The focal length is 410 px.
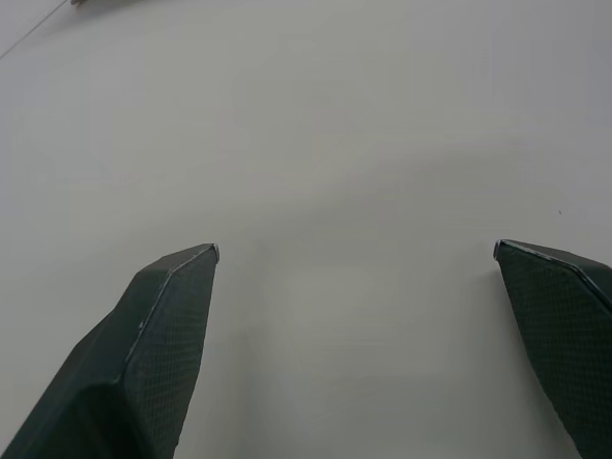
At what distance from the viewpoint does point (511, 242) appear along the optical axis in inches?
3.65

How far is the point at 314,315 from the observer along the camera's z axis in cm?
10.7

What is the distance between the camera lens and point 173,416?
70mm

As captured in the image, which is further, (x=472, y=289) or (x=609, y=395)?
(x=472, y=289)

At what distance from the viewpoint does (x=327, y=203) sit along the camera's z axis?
124mm

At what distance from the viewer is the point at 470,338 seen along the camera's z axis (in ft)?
0.32

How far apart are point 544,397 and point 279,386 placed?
2.33 inches

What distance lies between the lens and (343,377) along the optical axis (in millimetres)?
97

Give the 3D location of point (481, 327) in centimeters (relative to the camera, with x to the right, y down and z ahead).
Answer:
(4.2, 2.4, 9.7)

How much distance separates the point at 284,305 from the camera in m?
0.11

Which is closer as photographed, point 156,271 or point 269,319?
point 156,271

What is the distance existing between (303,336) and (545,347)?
5.4 centimetres

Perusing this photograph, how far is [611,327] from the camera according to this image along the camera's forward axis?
0.06 metres

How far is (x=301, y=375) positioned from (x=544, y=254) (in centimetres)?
6.1

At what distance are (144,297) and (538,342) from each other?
0.08 metres

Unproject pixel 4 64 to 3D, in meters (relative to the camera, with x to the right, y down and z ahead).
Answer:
(-0.208, -0.114, 0.280)

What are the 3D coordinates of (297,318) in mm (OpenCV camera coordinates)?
(-2, 23, 107)

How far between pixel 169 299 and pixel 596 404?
0.240ft

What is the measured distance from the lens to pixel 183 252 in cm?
9.0

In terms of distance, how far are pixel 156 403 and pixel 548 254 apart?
0.251 feet
